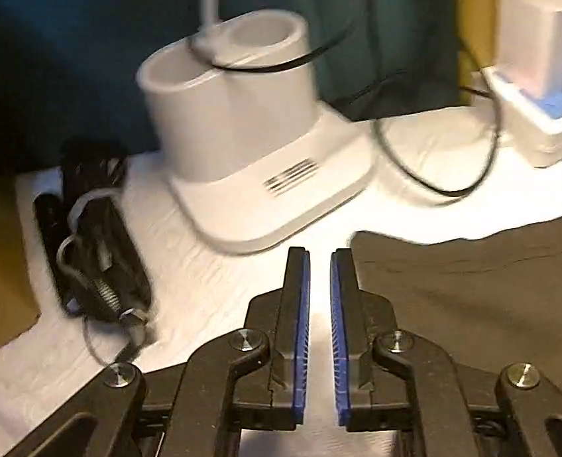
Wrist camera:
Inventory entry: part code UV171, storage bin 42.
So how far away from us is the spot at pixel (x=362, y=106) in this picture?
~24.0 centimetres
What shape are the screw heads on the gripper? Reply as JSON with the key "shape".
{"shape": "round"}
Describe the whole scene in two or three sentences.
A black gripper with two fingers points toward a white-covered surface. On the surface are a white object with a wide base and cup-like openings, a bundle of black cable on the left, and a dark grey-brown cloth on the right. A dark teal backdrop hangs behind, and a loose black cord curls near a white object at the right edge.
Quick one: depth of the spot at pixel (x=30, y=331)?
~18.1 centimetres
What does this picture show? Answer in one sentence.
A black two-fingered gripper with blue inner pads reaches over a white surface holding a white stand-like object, a bundled black cable and a dark cloth.
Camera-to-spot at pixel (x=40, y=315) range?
~18.6 centimetres
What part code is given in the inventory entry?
The part code is UV171.
